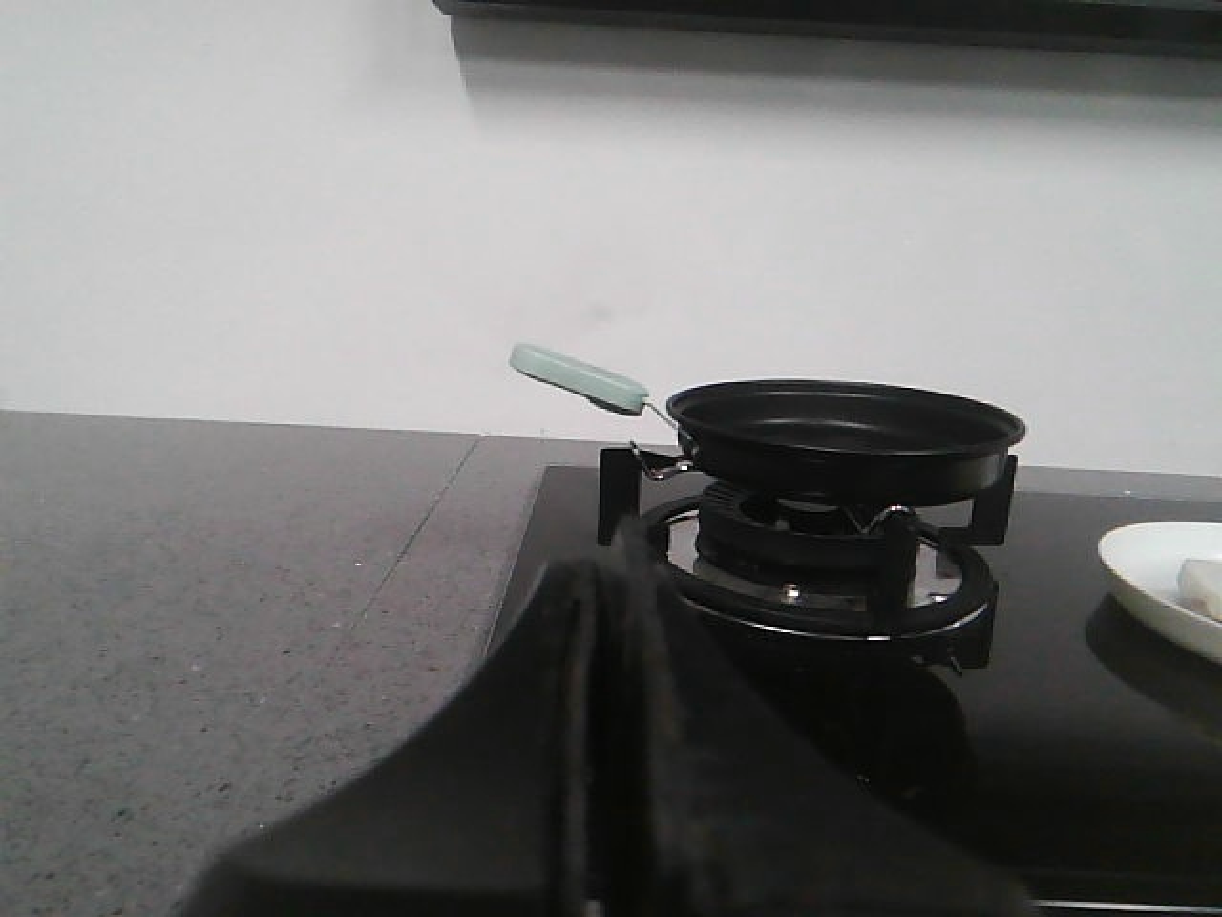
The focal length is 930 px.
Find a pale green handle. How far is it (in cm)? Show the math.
Location: (604, 386)
Edge pixels: (512, 351), (645, 404)
Apparent size = √((645 − 512)² + (404 − 351)²) = 143 px
Physical size ≈ 6.3 cm
Distance = focal length × physical size / apparent size = 930 × 6.3 / 143 = 41.0 cm
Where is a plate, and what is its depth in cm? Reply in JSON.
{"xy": [1142, 554], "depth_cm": 48.0}
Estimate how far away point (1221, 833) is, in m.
0.28
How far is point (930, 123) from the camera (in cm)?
69.0
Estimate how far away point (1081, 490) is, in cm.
68.9
